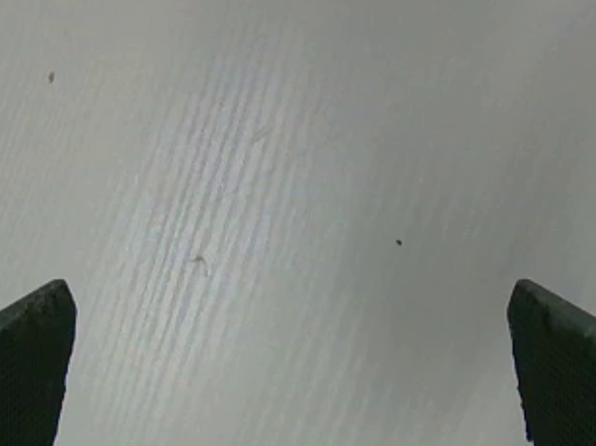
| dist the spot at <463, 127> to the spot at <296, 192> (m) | 0.057 |
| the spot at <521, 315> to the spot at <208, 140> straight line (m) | 0.139 |
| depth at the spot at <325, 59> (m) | 0.242 |
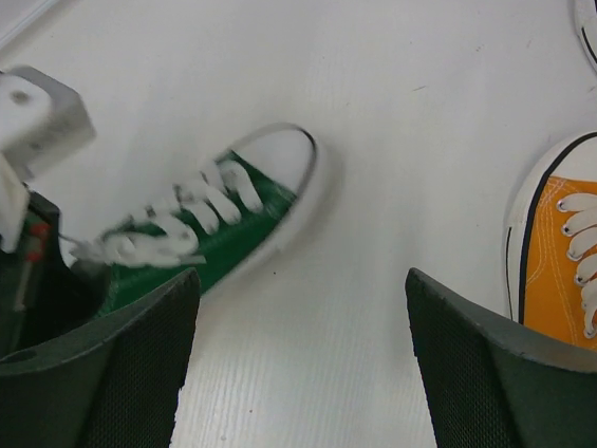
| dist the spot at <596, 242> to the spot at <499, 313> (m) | 0.081 |
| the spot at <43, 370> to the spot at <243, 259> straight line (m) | 0.213 |
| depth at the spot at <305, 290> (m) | 0.326 |
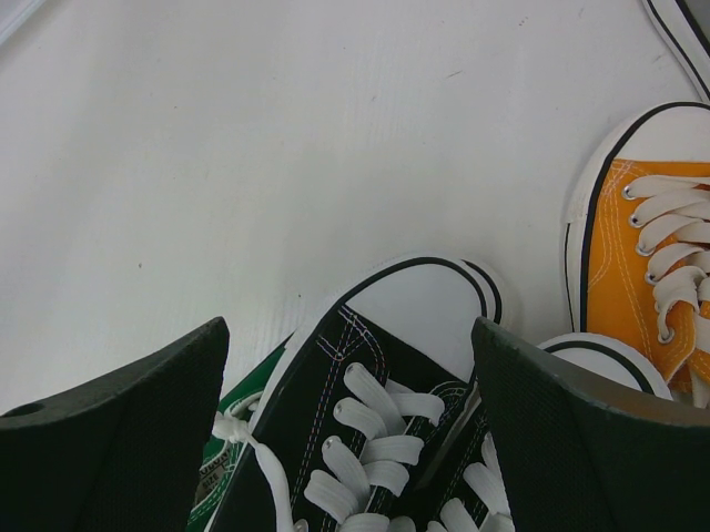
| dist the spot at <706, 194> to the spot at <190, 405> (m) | 0.263 |
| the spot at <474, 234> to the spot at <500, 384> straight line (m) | 0.187 |
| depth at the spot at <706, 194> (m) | 0.223 |
